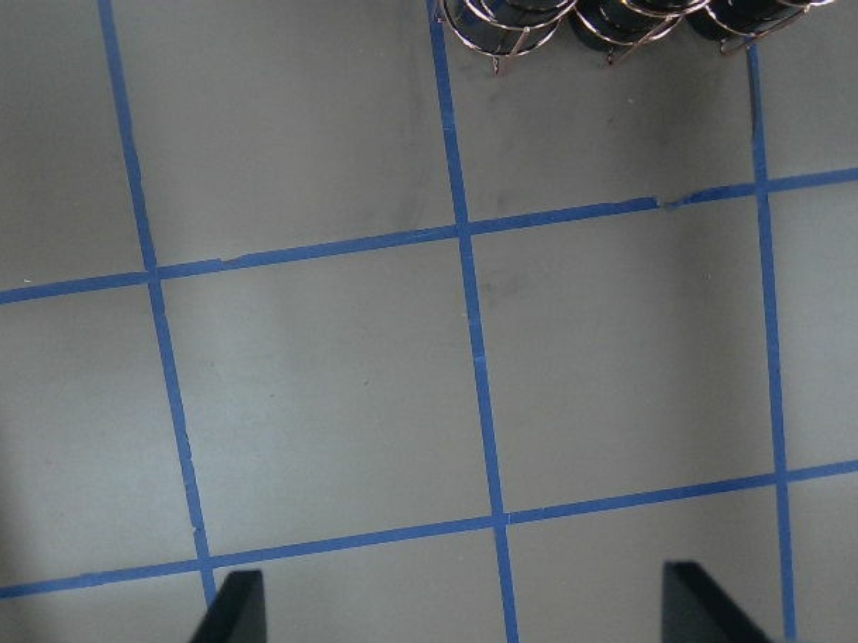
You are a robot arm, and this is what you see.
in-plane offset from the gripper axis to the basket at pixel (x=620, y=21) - right by 0.127m / up by 0.242m
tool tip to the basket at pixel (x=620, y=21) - 0.401m
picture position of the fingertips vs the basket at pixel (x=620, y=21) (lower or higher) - lower
